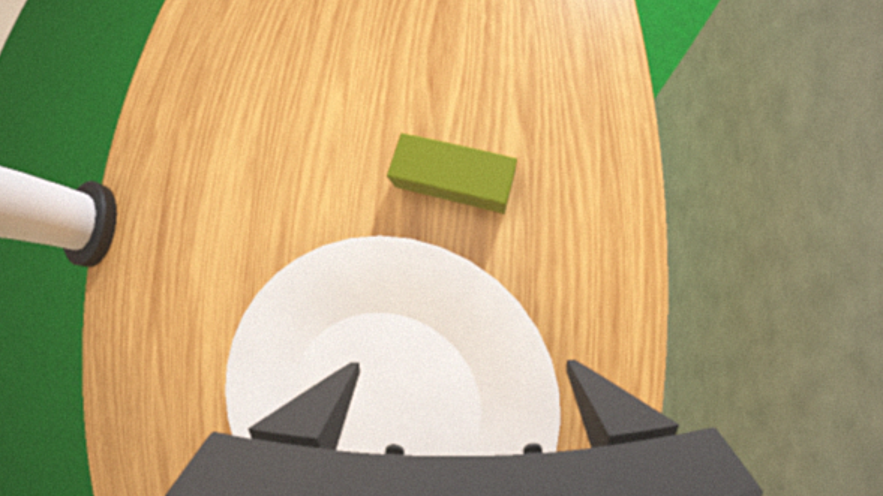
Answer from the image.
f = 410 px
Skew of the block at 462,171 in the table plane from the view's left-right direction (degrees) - 16 degrees
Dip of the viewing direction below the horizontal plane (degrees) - 79 degrees
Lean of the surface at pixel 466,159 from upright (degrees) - 90 degrees
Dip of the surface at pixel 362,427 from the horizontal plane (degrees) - 0 degrees
